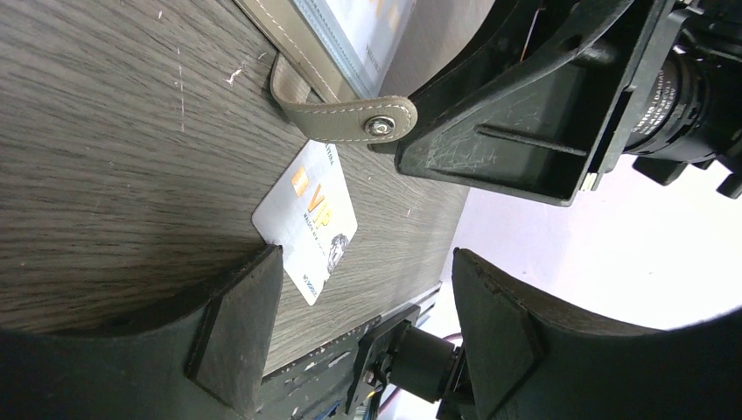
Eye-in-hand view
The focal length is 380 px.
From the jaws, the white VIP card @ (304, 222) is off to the left as seen in the photo.
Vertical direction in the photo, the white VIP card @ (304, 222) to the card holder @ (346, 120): up.
